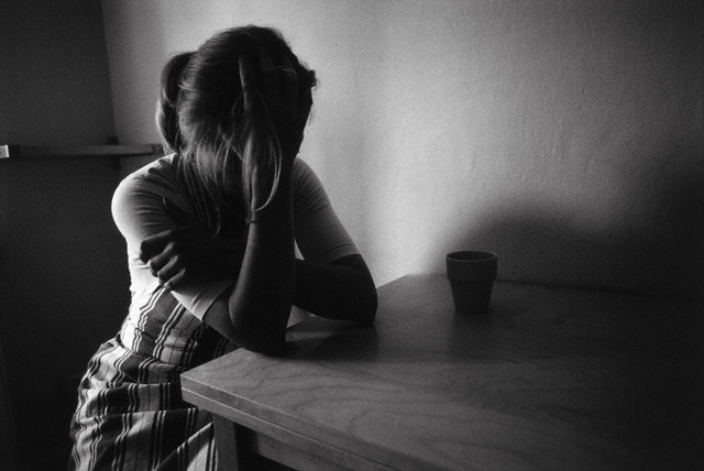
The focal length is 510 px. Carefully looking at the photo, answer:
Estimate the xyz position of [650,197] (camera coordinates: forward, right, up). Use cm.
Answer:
(90, 53, 7)

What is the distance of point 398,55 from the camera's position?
1.14 meters

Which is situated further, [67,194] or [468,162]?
[67,194]

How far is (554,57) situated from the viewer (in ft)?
3.13

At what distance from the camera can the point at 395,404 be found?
547 mm

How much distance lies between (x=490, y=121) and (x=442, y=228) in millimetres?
256

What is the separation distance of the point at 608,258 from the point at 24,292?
165 centimetres

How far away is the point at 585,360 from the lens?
0.65 metres

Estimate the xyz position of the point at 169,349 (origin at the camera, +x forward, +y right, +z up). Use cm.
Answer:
(90, -32, -20)

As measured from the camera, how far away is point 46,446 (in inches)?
65.5

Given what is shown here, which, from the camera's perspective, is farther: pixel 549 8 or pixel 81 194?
pixel 81 194

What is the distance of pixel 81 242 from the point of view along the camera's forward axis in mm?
1780

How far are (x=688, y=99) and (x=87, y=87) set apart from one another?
177cm

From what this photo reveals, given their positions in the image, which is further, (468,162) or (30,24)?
(30,24)

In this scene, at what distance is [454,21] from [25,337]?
157 centimetres

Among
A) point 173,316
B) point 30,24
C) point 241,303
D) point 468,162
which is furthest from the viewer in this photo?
point 30,24

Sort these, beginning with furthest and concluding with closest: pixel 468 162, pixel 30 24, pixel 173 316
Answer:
pixel 30 24 → pixel 468 162 → pixel 173 316

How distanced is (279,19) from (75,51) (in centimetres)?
85

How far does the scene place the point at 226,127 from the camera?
800 mm

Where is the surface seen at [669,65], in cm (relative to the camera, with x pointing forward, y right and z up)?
(86, 53, 29)

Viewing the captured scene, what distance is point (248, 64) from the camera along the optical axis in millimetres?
787

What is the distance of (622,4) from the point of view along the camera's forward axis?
88 cm

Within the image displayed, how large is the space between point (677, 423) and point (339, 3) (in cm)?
108
